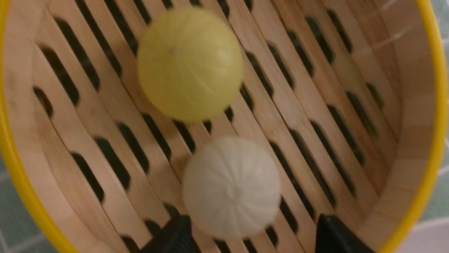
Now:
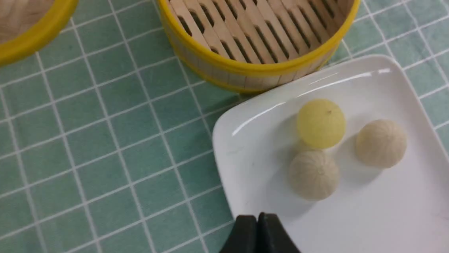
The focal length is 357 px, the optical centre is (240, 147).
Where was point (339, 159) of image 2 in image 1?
out of view
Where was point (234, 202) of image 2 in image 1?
out of view
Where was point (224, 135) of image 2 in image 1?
out of view
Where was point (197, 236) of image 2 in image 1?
out of view
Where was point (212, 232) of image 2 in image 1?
out of view
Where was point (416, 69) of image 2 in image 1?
out of view
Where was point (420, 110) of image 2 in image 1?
out of view
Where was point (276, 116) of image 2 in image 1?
out of view
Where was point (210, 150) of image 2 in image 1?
out of view
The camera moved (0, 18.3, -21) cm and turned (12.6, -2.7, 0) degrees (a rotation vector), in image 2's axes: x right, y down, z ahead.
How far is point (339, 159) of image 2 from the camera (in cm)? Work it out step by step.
Match in image 1: out of view, so can't triangulate
Estimated depth ~ 40.1 cm
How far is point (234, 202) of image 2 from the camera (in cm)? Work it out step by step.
Match in image 1: out of view, so can't triangulate
Estimated depth ~ 37.7 cm
